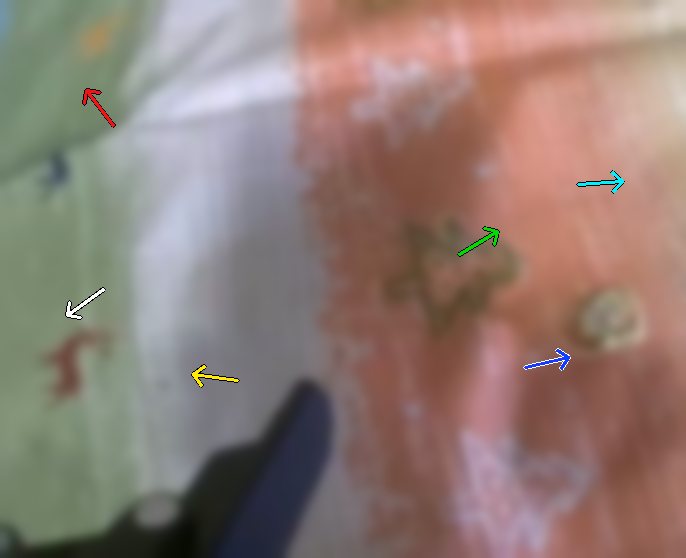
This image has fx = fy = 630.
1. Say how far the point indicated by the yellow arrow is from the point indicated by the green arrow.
10.5cm
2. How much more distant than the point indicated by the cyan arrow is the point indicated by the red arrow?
7.7cm
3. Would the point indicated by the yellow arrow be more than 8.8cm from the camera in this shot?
yes
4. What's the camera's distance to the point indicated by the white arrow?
21.5cm
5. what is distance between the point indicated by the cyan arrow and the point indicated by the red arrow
22.7cm
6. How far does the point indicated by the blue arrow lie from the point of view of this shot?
16.6cm
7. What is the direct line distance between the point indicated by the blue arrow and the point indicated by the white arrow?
17.3cm
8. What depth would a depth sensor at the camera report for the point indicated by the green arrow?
18.6cm
